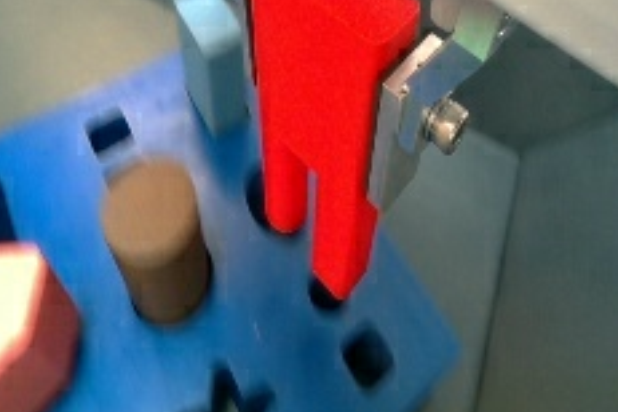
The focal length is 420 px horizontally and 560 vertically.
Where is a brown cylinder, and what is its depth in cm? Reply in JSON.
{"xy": [151, 210], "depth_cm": 17.7}
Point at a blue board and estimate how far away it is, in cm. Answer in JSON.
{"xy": [338, 383], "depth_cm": 20.1}
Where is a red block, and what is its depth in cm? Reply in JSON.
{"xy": [327, 28], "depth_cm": 10.9}
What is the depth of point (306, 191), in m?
0.17
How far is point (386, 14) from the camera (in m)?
0.10
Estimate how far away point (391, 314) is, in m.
0.22
